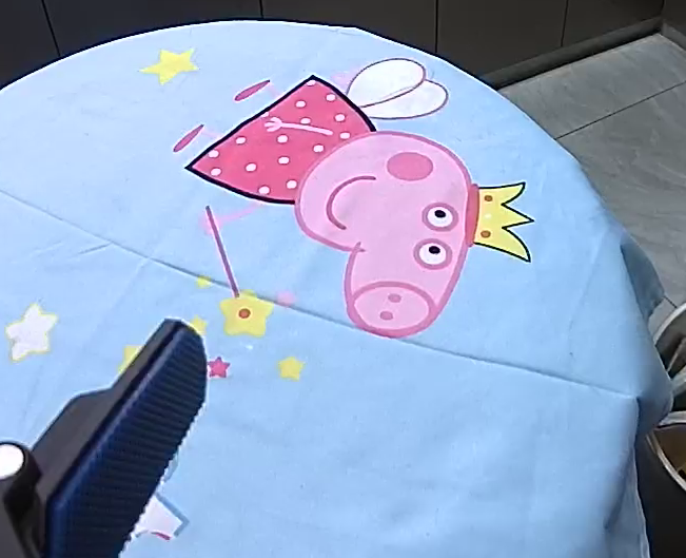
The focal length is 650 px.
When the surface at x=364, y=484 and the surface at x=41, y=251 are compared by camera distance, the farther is the surface at x=41, y=251.
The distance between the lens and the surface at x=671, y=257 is 104 centimeters.
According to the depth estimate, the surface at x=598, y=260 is 35 centimeters from the camera.
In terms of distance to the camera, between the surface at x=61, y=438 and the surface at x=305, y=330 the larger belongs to the surface at x=305, y=330.
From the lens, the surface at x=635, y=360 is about 31 centimeters away.
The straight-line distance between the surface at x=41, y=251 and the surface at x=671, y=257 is 100 centimeters.
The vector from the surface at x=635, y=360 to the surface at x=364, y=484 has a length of 15 centimeters.
